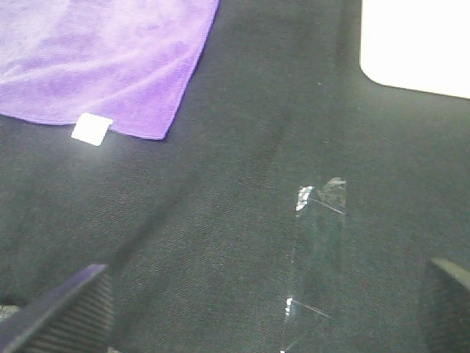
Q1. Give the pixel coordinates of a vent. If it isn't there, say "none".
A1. none

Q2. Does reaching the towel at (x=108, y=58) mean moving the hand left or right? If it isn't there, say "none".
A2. left

